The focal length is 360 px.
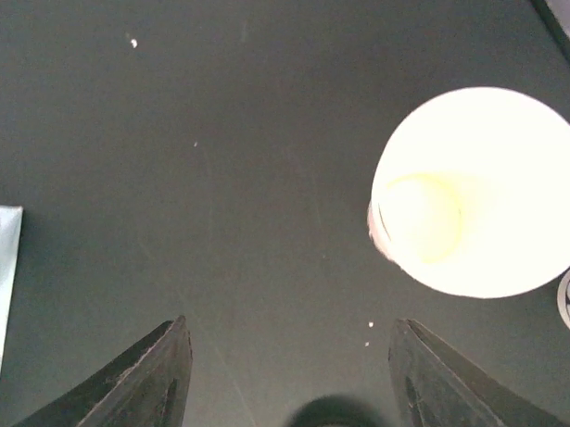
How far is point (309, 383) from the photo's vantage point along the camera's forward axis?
0.871 feet

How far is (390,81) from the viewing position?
29.1 centimetres

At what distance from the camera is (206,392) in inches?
10.65

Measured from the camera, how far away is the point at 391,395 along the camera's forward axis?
260 mm

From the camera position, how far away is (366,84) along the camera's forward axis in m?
0.292

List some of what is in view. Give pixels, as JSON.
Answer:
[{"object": "lidless cup", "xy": [478, 193]}]

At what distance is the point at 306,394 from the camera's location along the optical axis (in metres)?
0.265

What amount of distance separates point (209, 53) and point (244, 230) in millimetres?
155

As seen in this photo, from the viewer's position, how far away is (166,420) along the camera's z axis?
80 millimetres

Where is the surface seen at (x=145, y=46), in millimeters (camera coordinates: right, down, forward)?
(-123, -146, 314)

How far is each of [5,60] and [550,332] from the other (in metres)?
0.501

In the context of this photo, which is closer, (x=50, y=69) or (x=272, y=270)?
(x=272, y=270)

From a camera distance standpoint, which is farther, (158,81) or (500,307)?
(158,81)

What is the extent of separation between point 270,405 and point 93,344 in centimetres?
14.7

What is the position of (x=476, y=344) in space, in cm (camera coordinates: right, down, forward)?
(13.7, 9.3, 25.9)

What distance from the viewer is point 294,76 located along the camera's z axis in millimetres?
298

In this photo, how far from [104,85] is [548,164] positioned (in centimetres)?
32.6
